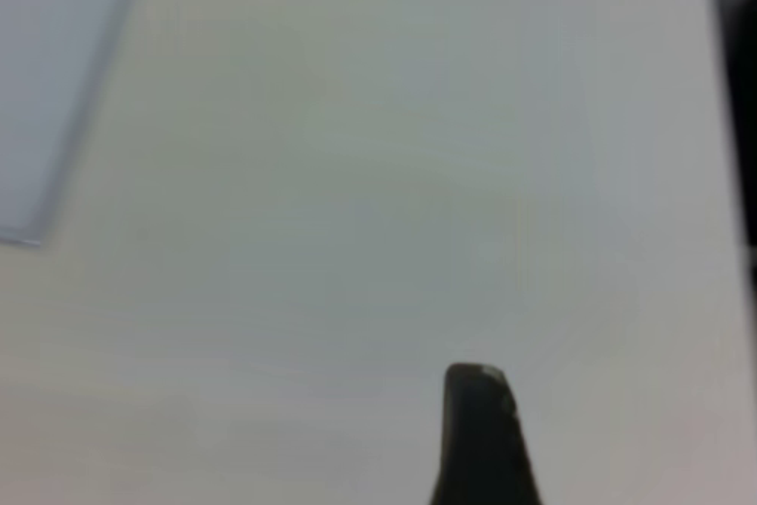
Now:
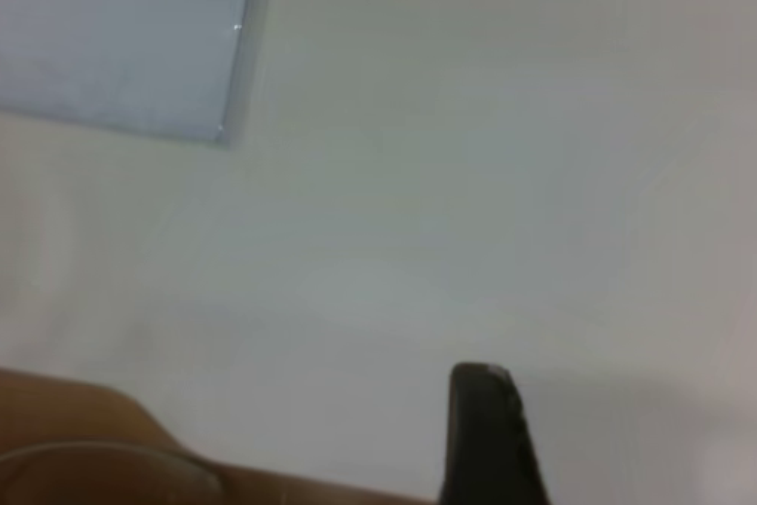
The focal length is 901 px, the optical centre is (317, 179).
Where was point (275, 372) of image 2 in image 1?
[57, 448]
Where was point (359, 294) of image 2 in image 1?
[145, 375]
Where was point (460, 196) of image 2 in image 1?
[240, 291]
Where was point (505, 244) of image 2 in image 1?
[278, 330]
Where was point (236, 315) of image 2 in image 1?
[22, 395]
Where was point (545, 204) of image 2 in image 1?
[311, 298]
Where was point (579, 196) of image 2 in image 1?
[339, 292]
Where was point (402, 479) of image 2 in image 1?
out of view
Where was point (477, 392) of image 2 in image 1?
on the gripper
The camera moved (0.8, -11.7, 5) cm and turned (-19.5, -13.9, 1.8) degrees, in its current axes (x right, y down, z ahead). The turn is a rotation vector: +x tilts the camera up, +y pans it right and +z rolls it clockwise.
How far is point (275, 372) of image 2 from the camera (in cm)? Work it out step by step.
In image 1: (57, 448)
Lens distortion: small
Corrected for the turn = (57, 448) rotated by (19.5, 13.9, -1.8) degrees = (293, 133)
Shift in y = 133 - 372 = -239 px
Pixels from centre = 133 - 179 = -46 px
Depth = (focal length * move down - pixels from centre * move ahead) / shift = (901 * (-11.7) - (-46) * 5) / (-239) = (-10541.7 - (-230)) / (-239) = -10311.7 / (-239) = 43.1 cm
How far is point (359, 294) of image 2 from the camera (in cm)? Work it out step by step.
In image 1: (145, 375)
Lens distortion: small
Corrected for the turn = (145, 375) rotated by (19.5, 13.9, -1.8) degrees = (370, 64)
Shift in y = 64 - 294 = -230 px
Pixels from centre = 64 - 179 = -115 px
Depth = (focal length * move down - pixels from centre * move ahead) / shift = (901 * (-11.7) - (-115) * 5) / (-230) = (-10541.7 - (-575)) / (-230) = -9966.7 / (-230) = 43.3 cm
